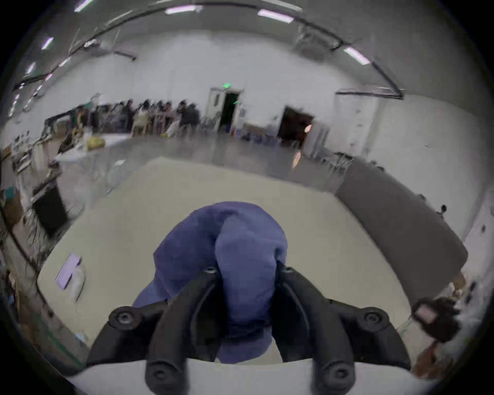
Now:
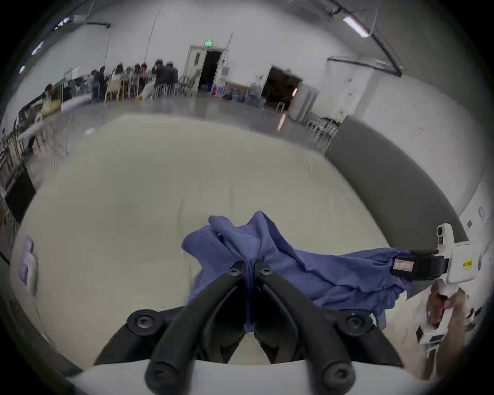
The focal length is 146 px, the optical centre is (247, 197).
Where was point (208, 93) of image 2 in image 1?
[227, 133]
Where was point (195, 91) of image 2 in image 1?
[215, 132]
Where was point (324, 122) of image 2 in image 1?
[337, 157]
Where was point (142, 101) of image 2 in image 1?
[167, 139]
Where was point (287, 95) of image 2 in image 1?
[301, 132]
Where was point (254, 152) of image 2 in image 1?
[275, 200]
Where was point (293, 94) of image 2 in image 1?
[306, 131]
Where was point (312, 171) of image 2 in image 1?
[324, 214]
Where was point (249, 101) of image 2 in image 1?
[266, 141]
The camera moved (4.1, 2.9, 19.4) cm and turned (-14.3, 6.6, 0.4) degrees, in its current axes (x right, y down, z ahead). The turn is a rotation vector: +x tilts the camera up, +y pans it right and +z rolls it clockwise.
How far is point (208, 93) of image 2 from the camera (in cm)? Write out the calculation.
Match in image 1: (227, 133)
Lens distortion: too large to triangulate
Depth by eye ≈ 531.5 cm
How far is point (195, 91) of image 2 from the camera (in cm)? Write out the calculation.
Match in image 1: (215, 132)
Lens distortion: too large to triangulate
Depth by eye ≈ 486.2 cm
